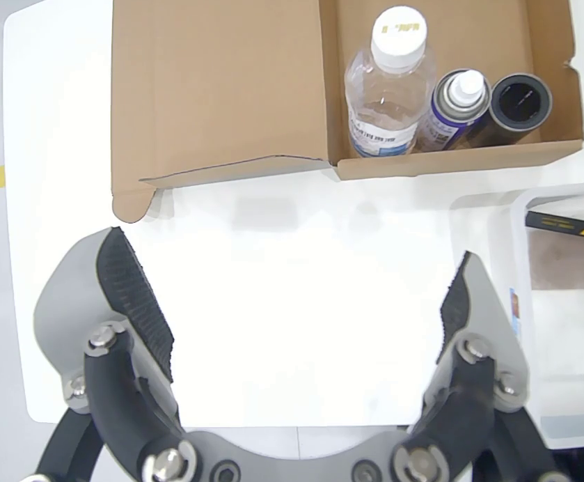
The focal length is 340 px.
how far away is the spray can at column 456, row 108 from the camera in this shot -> 247 mm
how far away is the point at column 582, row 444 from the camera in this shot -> 294 mm
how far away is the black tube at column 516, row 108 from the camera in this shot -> 276 mm
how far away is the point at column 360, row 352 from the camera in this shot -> 360 mm
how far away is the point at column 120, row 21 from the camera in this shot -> 415 mm
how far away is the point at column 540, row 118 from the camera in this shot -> 258 mm
